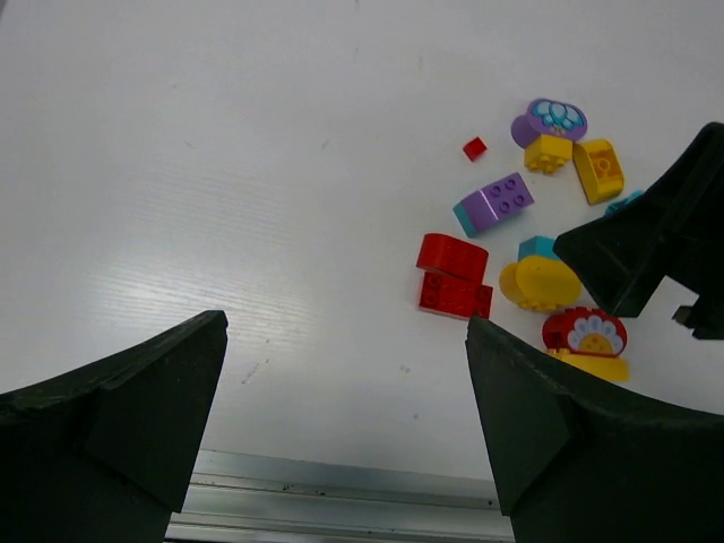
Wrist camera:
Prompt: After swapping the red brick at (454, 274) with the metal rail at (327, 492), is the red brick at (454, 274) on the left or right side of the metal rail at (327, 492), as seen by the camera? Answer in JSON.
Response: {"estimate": "left"}

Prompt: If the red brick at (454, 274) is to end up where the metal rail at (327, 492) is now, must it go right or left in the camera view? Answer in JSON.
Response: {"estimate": "left"}

